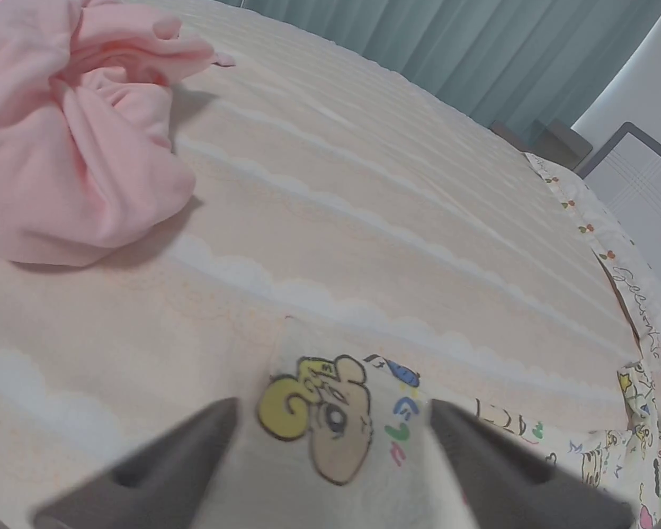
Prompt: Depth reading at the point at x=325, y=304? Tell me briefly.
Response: Looks like 12.3 centimetres.

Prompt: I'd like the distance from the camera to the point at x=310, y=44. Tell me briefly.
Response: Maybe 56.0 centimetres.

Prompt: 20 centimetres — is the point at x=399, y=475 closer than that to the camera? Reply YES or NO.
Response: YES

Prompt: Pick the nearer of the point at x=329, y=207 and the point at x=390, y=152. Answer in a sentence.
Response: The point at x=329, y=207 is the nearer one.

